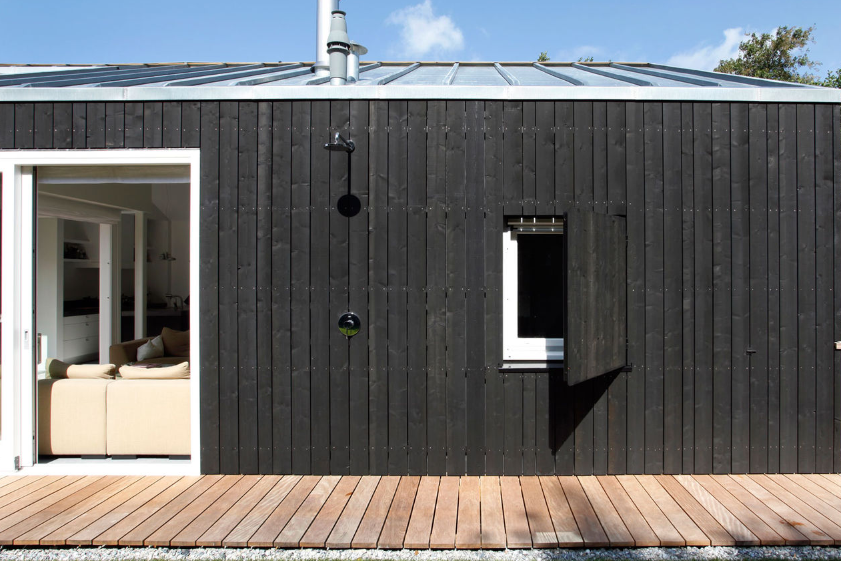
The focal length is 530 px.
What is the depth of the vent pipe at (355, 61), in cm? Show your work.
Endpoints: (359, 44), (352, 82)
True size ≈ 28.8 cm
Apparent size = √((359 − 352)² + (82 − 44)²) = 39 px
Distance from the camera = focal length × true size / apparent size = 530 × 28.8 / 39 = 391.4 cm
